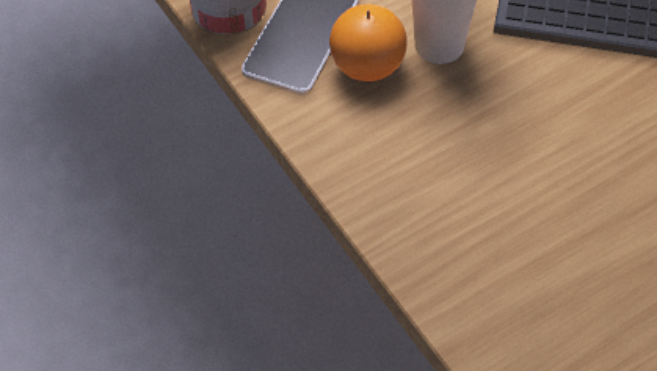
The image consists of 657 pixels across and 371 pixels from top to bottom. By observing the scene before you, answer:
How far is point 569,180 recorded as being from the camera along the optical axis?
1.033m

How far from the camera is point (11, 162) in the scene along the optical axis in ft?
5.925

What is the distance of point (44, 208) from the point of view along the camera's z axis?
1.756 metres

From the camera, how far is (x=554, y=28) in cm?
111.4

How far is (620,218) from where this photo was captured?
101.1cm

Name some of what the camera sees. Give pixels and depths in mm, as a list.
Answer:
- phone (300, 32): 1126 mm
- cup (444, 2): 1029 mm
